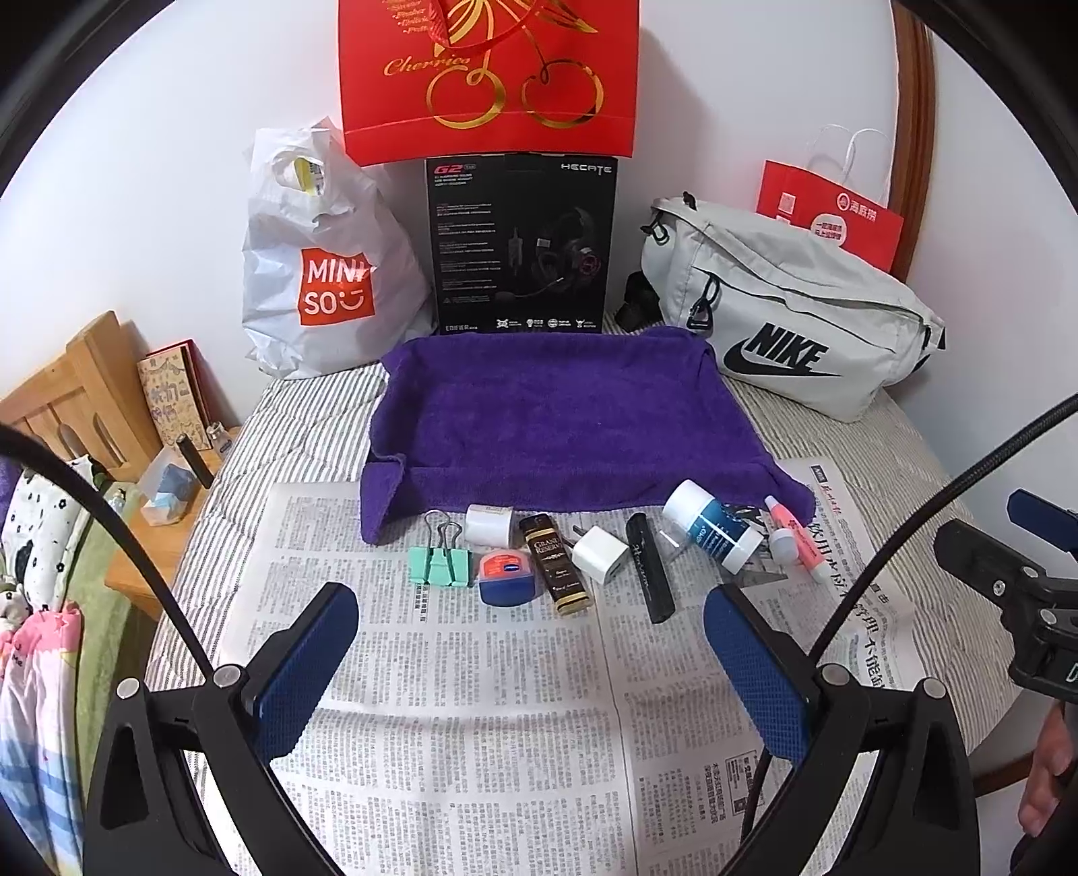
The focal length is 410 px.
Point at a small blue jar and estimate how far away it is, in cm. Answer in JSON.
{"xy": [509, 578], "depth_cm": 25.7}
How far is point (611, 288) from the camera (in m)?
0.56
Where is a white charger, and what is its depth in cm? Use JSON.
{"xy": [600, 554], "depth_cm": 26.5}
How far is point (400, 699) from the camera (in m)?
0.21
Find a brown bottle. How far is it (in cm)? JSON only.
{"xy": [560, 565], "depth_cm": 27.6}
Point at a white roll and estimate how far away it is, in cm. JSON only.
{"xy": [489, 524], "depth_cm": 28.0}
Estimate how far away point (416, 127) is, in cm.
30.8
